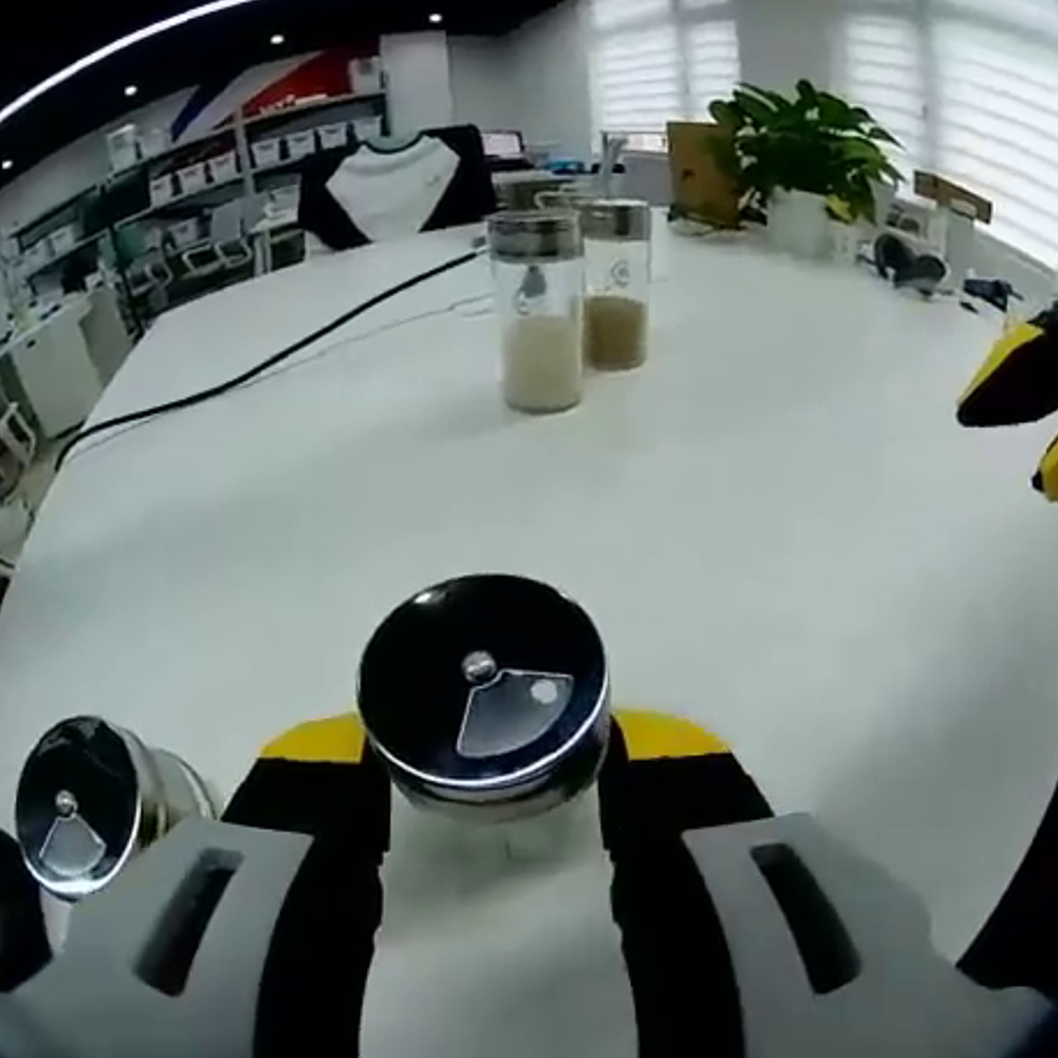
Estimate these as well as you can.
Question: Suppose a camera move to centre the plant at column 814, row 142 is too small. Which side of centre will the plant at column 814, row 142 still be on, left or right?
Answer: Right

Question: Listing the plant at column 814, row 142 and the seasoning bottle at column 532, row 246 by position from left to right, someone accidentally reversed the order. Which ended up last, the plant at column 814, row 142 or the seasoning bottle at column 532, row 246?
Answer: The seasoning bottle

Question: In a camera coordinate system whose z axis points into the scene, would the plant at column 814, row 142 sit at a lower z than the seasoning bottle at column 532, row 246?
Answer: No

